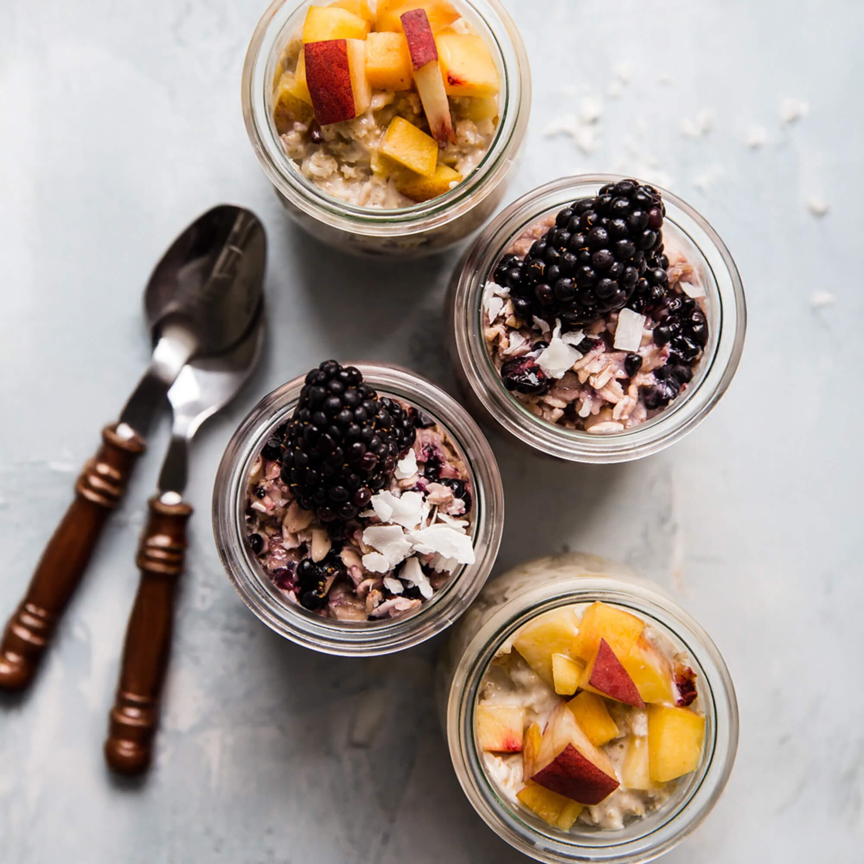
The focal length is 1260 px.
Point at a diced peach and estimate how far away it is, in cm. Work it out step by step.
Location: (573, 761)
Opposite edges: (548, 719), (599, 802)
Span in the image = sqrt((599 - 548)^2 + (802 - 719)^2) = 97 px
Actual span ≈ 2.4 cm
Distance = focal length * actual span / span in the image = 1260 * 2.4 / 97 = 31.2 cm
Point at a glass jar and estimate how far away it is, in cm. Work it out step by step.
Location: (559, 436)
Opposite edges: (447, 327), (743, 332)
Span in the image = sqrt((743 - 447)^2 + (332 - 327)^2) = 296 px
Actual span ≈ 7.8 cm
Distance = focal length * actual span / span in the image = 1260 * 7.8 / 296 = 33.2 cm
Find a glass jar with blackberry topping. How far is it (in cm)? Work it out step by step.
Location: (595, 319)
Opposite edges: (450, 348), (743, 291)
Span in the image = sqrt((743 - 450)^2 + (348 - 291)^2) = 298 px
Actual span ≈ 7.7 cm
Distance = focal length * actual span / span in the image = 1260 * 7.7 / 298 = 32.6 cm
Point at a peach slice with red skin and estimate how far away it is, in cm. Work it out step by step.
Location: (428, 74)
Opposite edges: (413, 10), (444, 145)
Span in the image = sqrt((444 - 413)^2 + (145 - 10)^2) = 139 px
Actual span ≈ 3.4 cm
Distance = focal length * actual span / span in the image = 1260 * 3.4 / 139 = 30.8 cm
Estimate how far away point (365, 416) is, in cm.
29.4
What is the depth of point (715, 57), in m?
0.383
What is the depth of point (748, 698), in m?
0.384
